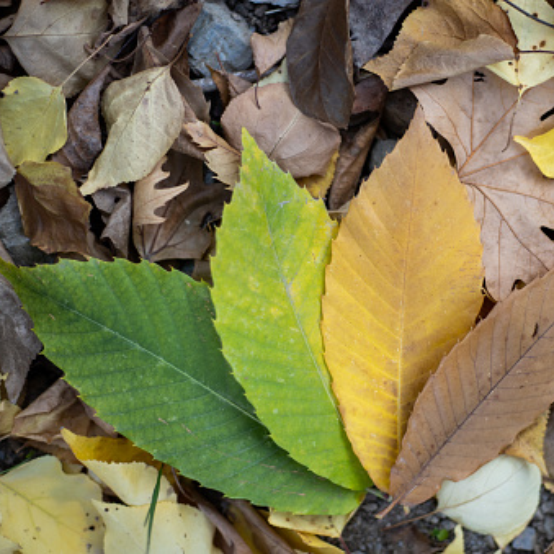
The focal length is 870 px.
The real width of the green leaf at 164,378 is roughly 6.6 centimeters.
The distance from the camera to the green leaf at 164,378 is 36.3 centimeters.
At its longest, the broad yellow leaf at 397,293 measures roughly 15.3 centimeters.
